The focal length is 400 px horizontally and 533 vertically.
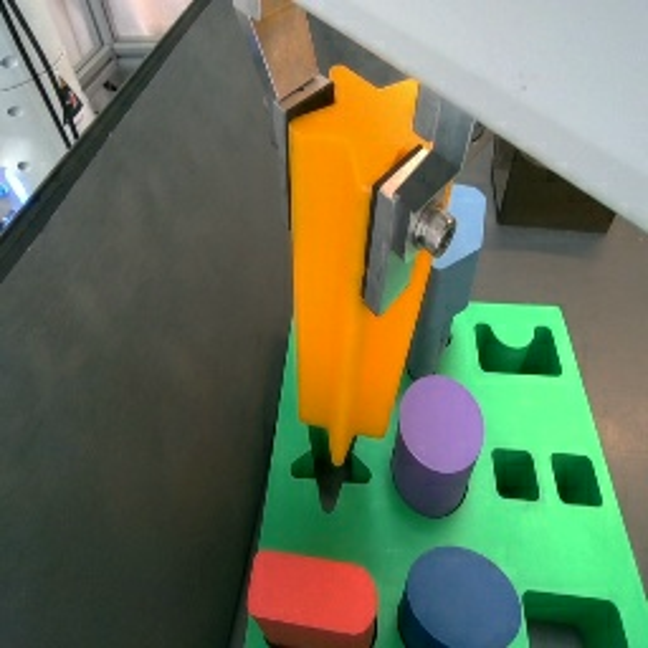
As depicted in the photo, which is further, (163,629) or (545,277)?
(545,277)

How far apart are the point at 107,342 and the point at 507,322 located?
1.013 ft

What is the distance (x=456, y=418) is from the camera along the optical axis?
0.236 m

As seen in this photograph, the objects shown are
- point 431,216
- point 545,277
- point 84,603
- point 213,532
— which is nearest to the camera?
point 431,216

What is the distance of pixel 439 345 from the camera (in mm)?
292

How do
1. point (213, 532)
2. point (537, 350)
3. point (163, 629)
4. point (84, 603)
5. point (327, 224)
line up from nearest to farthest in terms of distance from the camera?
point (327, 224) < point (84, 603) < point (163, 629) < point (213, 532) < point (537, 350)

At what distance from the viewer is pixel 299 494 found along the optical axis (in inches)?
10.70

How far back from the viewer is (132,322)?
0.928ft

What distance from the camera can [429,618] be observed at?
186 mm

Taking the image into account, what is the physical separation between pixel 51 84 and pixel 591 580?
22.31 inches

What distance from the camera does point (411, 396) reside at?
0.806 feet

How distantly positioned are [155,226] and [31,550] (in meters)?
0.186

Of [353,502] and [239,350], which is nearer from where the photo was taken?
[353,502]

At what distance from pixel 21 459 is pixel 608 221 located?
55.6 centimetres

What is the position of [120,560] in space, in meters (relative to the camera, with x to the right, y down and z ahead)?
(-0.119, 0.106, 0.237)

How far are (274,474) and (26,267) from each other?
7.41 inches

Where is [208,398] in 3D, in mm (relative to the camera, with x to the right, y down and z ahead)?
(-84, 42, 309)

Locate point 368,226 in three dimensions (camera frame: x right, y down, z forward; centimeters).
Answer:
(1.7, -2.5, 13.3)

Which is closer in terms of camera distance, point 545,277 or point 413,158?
point 413,158

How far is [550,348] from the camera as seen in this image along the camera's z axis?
0.324 metres

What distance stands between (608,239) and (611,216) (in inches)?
0.76

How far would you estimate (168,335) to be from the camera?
0.299 metres

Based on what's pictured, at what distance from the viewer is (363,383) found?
7.47 inches
